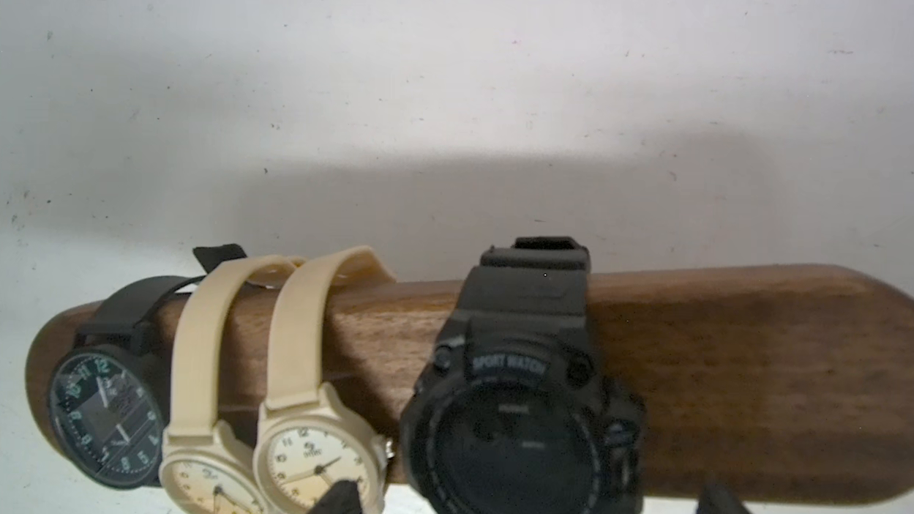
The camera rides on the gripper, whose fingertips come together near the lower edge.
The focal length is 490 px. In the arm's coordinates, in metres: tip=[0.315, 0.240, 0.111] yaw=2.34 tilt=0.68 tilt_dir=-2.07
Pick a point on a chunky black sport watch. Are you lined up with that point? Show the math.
Chunky black sport watch: pixel (517, 454)
Going straight down, the gripper lands at: (537, 491)
Error right in the picture ≈ -0.004 m
Error up in the picture ≈ 0.008 m
Picture right, in the arm's axes = (cos(yaw), sin(yaw)) = (cos(2.34), sin(2.34)) = (-0.696, 0.718)
Picture up, in the arm's axes = (-sin(yaw), cos(yaw)) = (-0.718, -0.696)
Move = error right × picture right + error up × picture up = -0.004 × (-0.696, 0.718) + 0.008 × (-0.718, -0.696) = (-0.003, -0.008) m
New position = tip + move = (0.315, 0.240) + (-0.003, -0.008) = (0.312, 0.232) m
Length of the move = √((-0.003)² + (-0.008)²) = 0.009 m
Lined up (within 0.02 m)? 0.009 < 0.02, so yes
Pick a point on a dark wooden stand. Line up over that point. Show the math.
Dark wooden stand: pixel (763, 388)
Going straight down, the gripper lands at: (537, 491)
Error right in the picture ≈ 0.049 m
Error up in the picture ≈ 0.021 m
Picture right, in the arm's axes = (cos(yaw), sin(yaw)) = (cos(2.34), sin(2.34)) = (-0.696, 0.718)
Picture up, in the arm's axes = (-sin(yaw), cos(yaw)) = (-0.718, -0.696)
Move = error right × picture right + error up × picture up = 0.049 × (-0.696, 0.718) + 0.021 × (-0.718, -0.696) = (-0.049, 0.021) m
New position = tip + move = (0.315, 0.240) + (-0.049, 0.021) = (0.266, 0.261) m
Length of the move = √((-0.049)² + 0.021²) = 0.053 m
Already lined up (within 0.02 m)? 0.053 ≥ 0.02, so no
